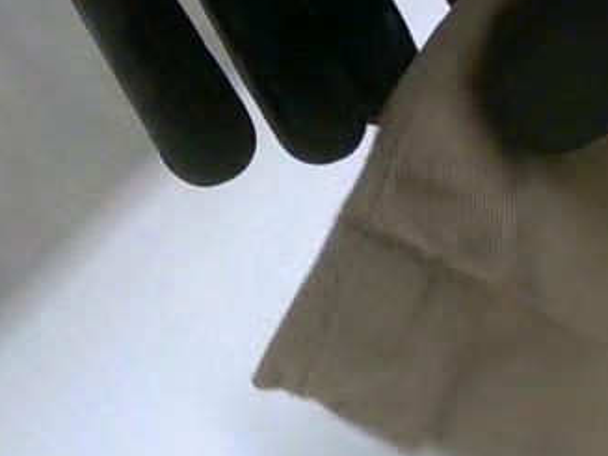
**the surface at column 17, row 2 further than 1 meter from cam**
no

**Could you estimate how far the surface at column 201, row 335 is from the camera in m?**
about 0.397 meters

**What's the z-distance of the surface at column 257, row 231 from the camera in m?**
about 0.444 meters

